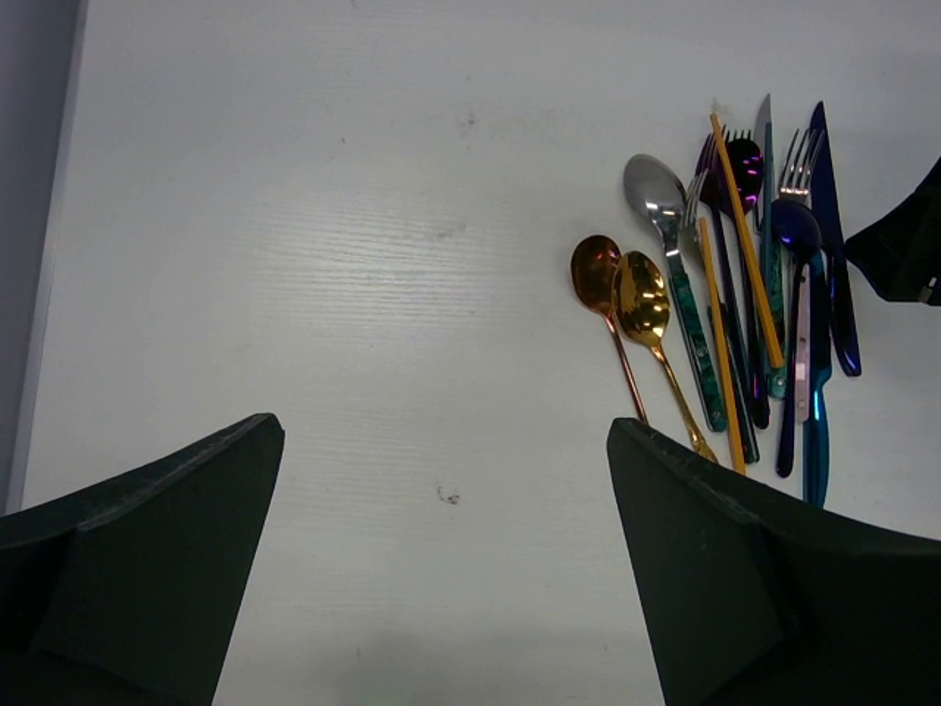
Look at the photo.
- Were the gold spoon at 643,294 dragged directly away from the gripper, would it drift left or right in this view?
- right
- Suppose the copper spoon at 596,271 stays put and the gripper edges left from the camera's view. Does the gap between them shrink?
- no
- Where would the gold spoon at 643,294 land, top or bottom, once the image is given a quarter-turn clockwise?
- bottom
